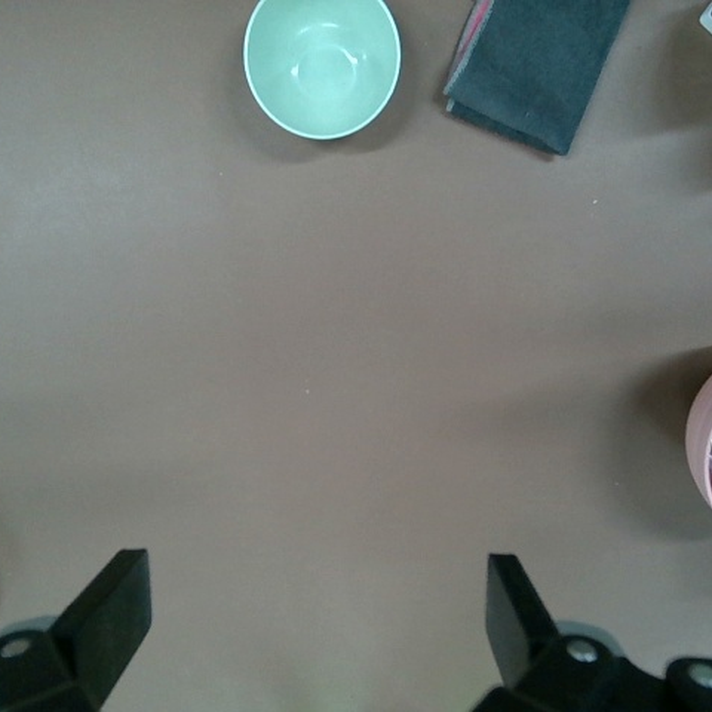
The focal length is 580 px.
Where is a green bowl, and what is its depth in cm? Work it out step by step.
Location: (322, 58)
Endpoints: (245, 69), (398, 69)
Size in pixels = 398 - 245 = 153 px
True size ~ 11.9 cm
Depth = focal length * true size / size in pixels = 580 * 11.9 / 153 = 45.1 cm
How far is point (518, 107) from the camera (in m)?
0.47
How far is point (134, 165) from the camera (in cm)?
50.6
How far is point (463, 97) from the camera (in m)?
0.47
